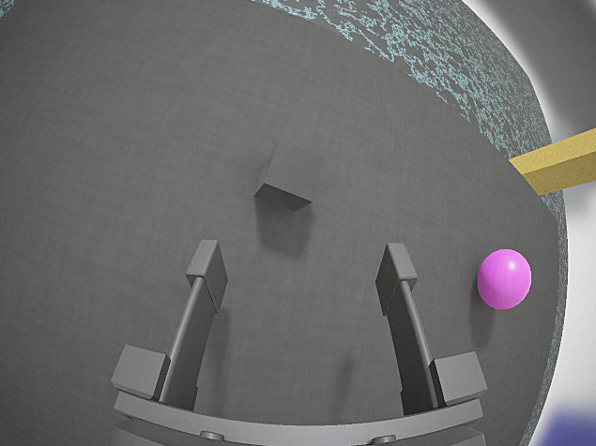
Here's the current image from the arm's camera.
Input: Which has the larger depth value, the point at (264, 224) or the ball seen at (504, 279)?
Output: It's the ball seen at (504, 279).
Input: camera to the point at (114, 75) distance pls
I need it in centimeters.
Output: The camera is 10.8 cm from the point at (114, 75).
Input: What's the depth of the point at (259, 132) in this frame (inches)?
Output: Looks like 5.3 in.
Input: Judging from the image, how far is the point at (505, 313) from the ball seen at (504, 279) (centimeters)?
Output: roughly 11.1 cm
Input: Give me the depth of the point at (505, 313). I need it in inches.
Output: The point at (505, 313) sits about 8.2 in away.
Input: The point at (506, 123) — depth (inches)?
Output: Maybe 65.6 in.
